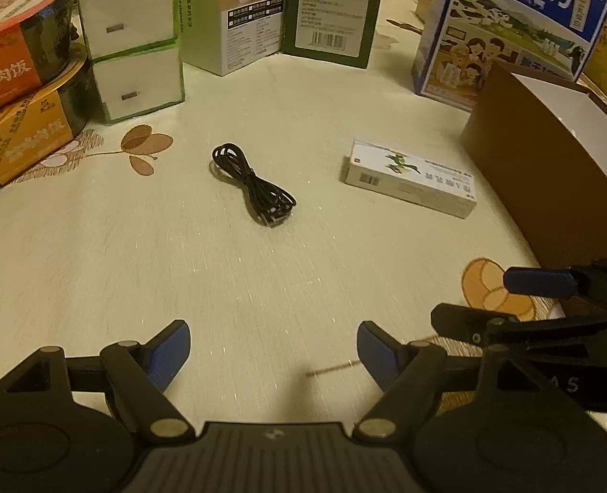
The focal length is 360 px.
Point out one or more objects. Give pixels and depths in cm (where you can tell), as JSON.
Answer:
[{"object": "blue milk carton", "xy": [511, 23], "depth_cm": 32.4}, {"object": "brown storage box", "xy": [570, 175], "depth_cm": 24.8}, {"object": "coiled black cable", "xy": [253, 191]}]

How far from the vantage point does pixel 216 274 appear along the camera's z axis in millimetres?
254

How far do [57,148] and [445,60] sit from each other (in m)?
0.48

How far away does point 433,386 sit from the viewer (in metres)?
0.08

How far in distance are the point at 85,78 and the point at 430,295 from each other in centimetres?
38.8

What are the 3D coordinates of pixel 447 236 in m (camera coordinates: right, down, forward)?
(0.131, -0.009, 0.306)

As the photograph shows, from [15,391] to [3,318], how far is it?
220 mm

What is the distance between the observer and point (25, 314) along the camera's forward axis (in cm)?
20.8

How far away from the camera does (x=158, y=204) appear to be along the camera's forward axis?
285 millimetres

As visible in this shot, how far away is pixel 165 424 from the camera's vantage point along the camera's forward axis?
2.37 inches

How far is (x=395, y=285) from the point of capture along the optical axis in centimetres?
26.9

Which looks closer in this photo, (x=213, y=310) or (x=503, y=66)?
(x=213, y=310)

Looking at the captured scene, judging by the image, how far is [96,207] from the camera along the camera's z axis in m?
0.27

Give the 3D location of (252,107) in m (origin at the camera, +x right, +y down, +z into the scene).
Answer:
(-0.056, -0.158, 0.380)

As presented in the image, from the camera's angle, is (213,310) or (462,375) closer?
(462,375)

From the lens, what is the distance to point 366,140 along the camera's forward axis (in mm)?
370

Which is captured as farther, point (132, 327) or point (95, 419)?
point (132, 327)
